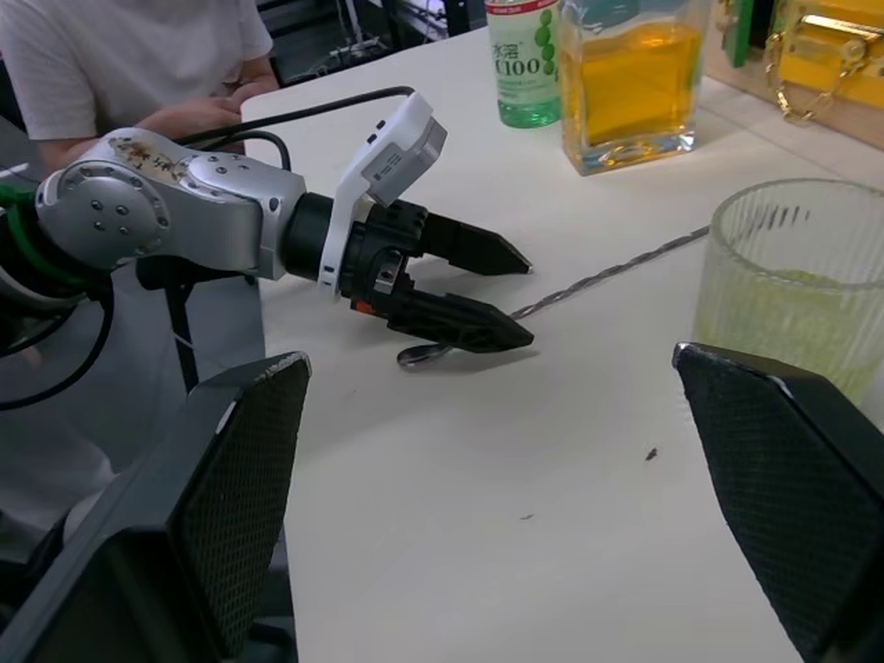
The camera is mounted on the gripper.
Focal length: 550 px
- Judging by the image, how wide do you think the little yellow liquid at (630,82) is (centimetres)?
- 9.3 cm
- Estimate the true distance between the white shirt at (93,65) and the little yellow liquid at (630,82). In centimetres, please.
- 89.1 cm
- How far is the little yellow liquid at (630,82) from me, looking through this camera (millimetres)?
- 371 mm
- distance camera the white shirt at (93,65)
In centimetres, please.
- 86.9 cm
